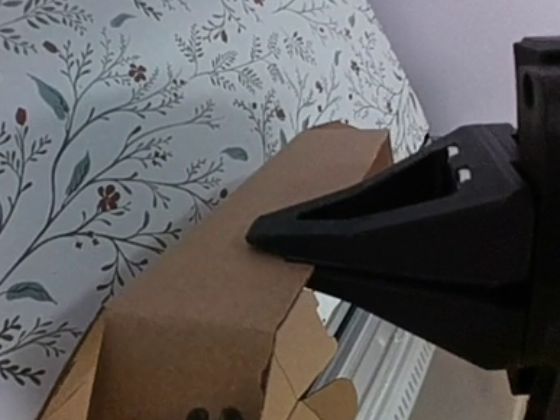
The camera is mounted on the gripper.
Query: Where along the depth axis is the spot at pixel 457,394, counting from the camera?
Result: 59.1 centimetres
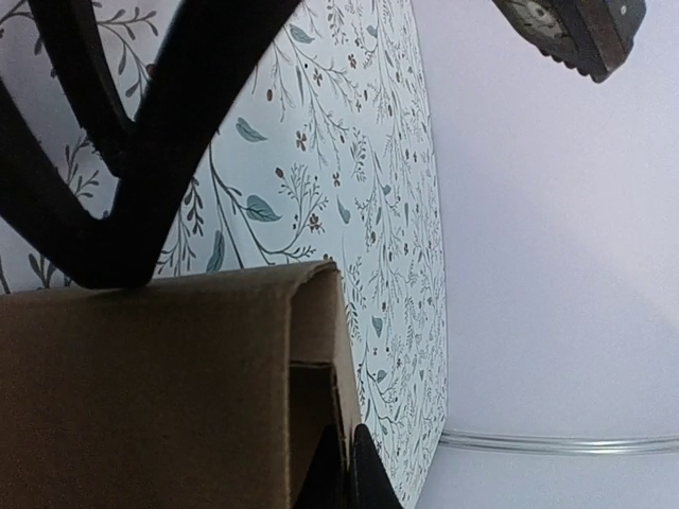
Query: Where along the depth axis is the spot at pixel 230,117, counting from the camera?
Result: 17.8 centimetres
